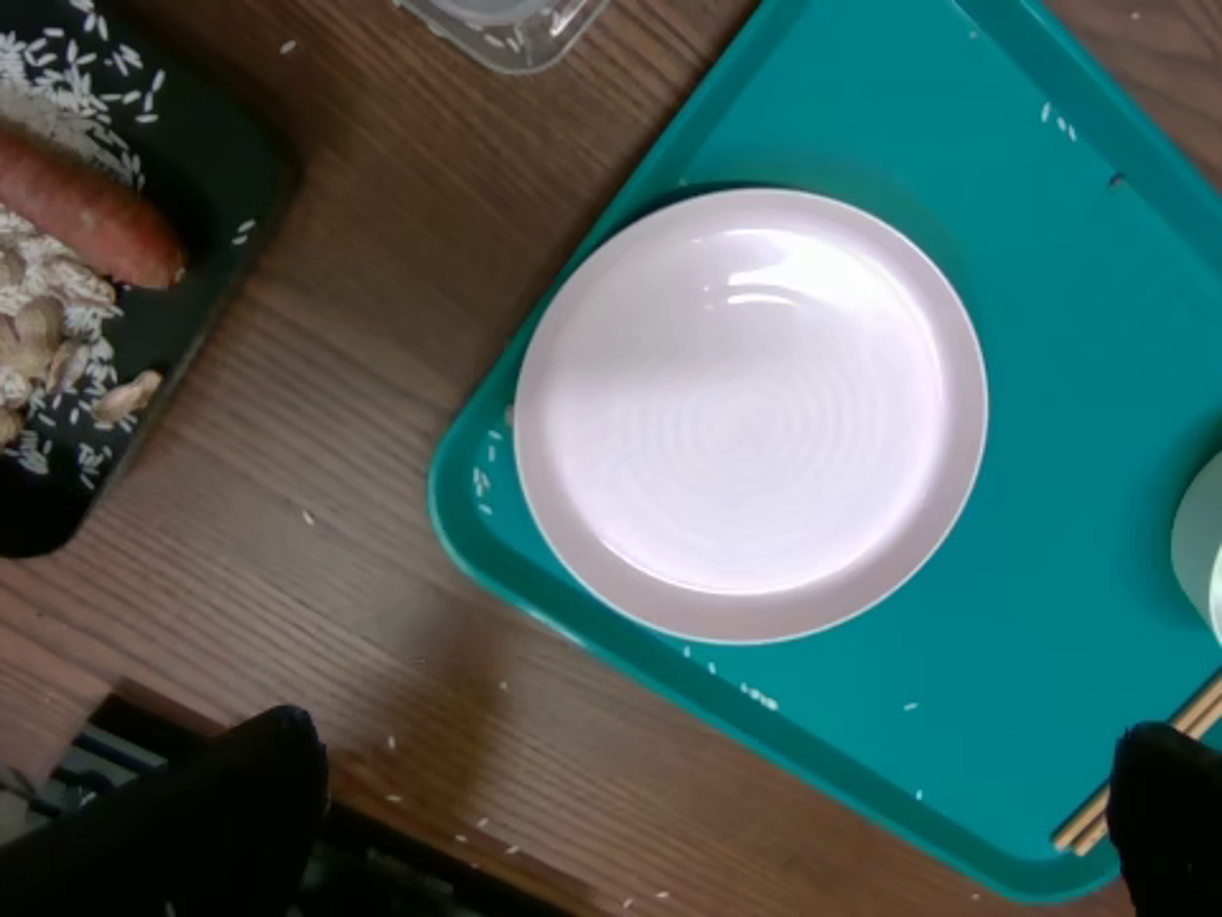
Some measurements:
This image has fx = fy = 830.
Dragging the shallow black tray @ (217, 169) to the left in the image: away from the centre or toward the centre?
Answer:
away from the centre
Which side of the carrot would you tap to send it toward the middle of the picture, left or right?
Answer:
left
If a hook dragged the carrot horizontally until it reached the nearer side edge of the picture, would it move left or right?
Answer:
left
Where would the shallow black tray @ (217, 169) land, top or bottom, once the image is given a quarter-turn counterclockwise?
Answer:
bottom
